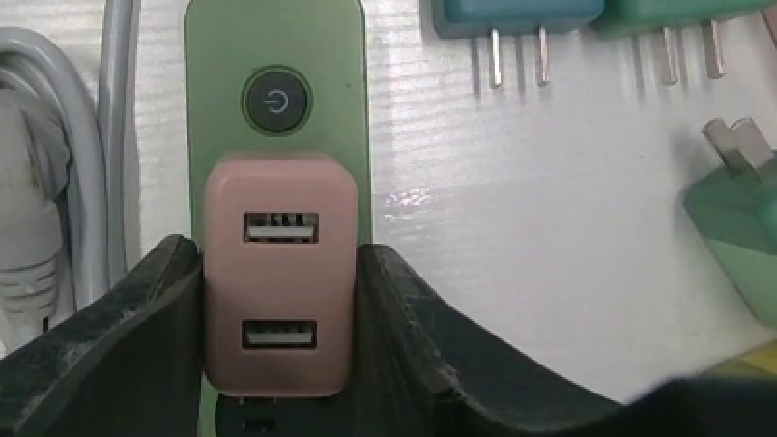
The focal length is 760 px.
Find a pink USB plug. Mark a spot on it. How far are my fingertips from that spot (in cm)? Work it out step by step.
Where the fingertips would meet: at (278, 257), depth ≈ 14.9 cm
Pink USB plug: at (281, 211), depth ≈ 12.4 cm
Forward = object depth − fingertip depth = 12.4 − 14.9 = -2.5 cm
Right of the fingertips ≈ 0.1 cm
Down from the fingertips ≈ -1.1 cm
Straight-line distance = √(forward² + right² + down²) = √((-2.5)² + 0.1² + (-1.1)²) = 2.7 cm
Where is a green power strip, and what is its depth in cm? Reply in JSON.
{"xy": [271, 47], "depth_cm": 18.8}
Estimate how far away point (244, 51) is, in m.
0.188
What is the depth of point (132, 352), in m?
0.089
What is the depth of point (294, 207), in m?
0.124
